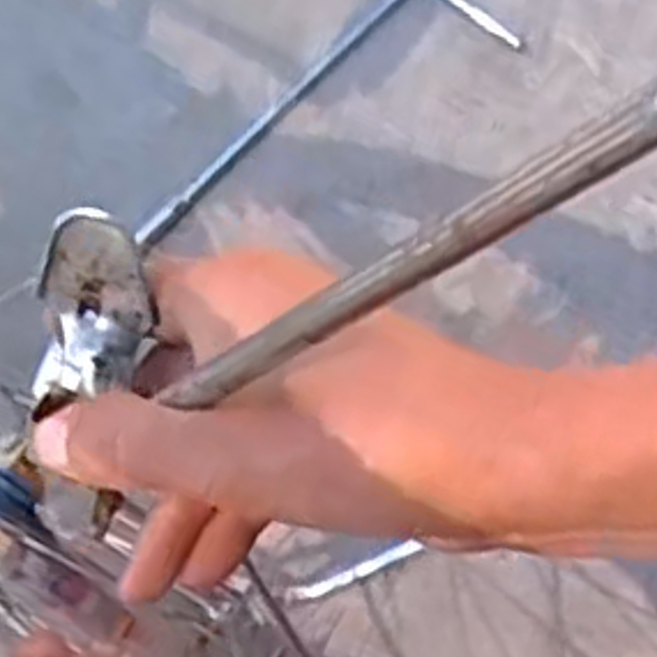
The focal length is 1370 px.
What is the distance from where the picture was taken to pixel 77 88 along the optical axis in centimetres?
98.4

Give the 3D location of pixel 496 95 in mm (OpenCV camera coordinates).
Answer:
(117, -161, 946)

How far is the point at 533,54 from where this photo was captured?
95.7 centimetres

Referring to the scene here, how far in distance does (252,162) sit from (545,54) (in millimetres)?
220

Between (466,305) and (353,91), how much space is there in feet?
0.636

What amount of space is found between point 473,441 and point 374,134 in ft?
2.228

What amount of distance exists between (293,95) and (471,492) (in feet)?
2.257

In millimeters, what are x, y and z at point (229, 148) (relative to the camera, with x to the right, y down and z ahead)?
(-66, -122, 945)

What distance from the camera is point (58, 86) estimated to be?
3.235ft

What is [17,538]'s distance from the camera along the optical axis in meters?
0.400

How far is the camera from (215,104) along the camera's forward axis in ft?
3.166

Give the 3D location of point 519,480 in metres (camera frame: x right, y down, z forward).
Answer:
(0.045, 0.035, 0.315)

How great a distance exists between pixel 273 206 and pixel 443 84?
0.147 metres

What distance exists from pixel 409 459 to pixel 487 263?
585mm

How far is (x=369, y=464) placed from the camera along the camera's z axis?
1.028 feet

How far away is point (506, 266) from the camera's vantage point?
0.879 metres

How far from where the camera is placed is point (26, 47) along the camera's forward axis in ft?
3.302

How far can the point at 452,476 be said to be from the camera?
0.314m
